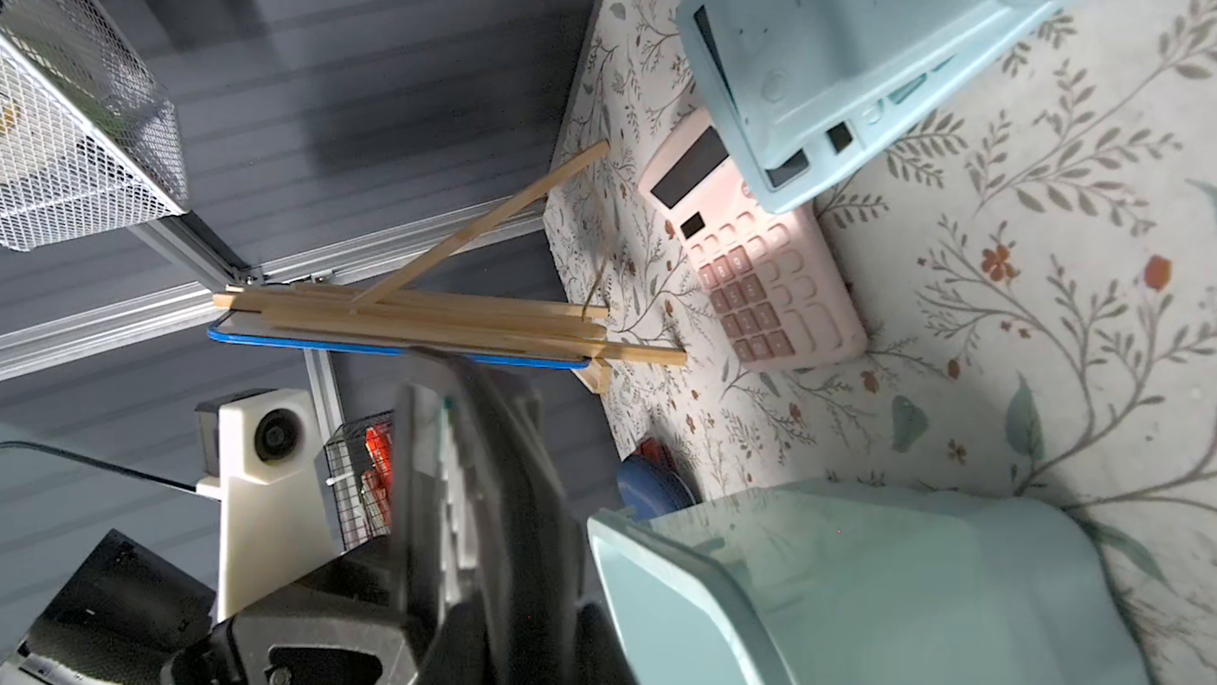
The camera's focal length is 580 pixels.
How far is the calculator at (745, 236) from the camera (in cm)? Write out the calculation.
True size ~ 14.5 cm
Opposite edges: (680, 124), (821, 365)
Size in the image = sqrt((821 - 680)**2 + (365 - 124)**2) = 279 px
Distance from the camera = focal length * true size / size in the image = 580 * 14.5 / 279 = 30.1 cm
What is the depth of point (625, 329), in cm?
64.4
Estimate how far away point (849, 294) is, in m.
0.297
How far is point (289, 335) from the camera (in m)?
0.434
